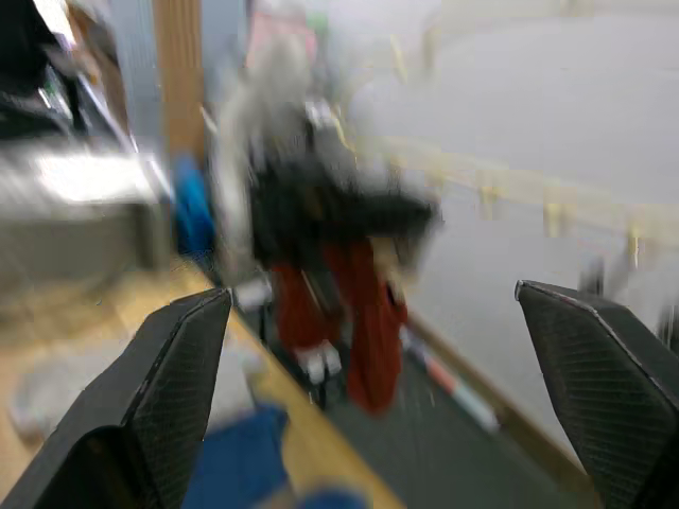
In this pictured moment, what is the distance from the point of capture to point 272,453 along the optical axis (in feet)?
1.103

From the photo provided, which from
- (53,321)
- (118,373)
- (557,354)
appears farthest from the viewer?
(53,321)

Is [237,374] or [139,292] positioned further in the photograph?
[139,292]

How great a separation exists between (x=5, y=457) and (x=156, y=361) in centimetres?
36.1

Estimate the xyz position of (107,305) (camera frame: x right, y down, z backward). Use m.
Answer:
(-0.261, 0.061, -0.457)

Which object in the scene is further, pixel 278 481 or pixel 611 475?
pixel 278 481

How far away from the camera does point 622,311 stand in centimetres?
7.8

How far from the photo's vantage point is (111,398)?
0.061 m

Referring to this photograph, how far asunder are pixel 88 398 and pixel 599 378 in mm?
86

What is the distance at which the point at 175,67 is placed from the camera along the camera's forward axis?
467 mm

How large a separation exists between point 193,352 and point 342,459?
0.310 m

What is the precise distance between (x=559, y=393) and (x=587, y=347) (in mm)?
16

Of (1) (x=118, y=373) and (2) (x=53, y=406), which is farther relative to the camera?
(2) (x=53, y=406)

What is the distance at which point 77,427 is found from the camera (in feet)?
0.187

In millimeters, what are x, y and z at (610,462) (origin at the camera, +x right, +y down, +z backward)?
(47, 37, -71)

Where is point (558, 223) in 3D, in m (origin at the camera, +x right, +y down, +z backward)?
(0.470, -0.060, -0.891)

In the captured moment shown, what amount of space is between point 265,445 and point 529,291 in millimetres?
302

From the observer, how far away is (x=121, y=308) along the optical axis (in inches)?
18.02

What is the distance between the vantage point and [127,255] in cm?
17.8

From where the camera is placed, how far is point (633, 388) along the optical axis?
65 millimetres

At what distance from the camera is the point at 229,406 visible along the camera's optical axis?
0.357m

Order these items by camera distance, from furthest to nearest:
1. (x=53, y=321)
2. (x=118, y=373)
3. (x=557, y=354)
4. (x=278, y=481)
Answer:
(x=53, y=321)
(x=278, y=481)
(x=557, y=354)
(x=118, y=373)

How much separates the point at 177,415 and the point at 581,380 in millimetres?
75
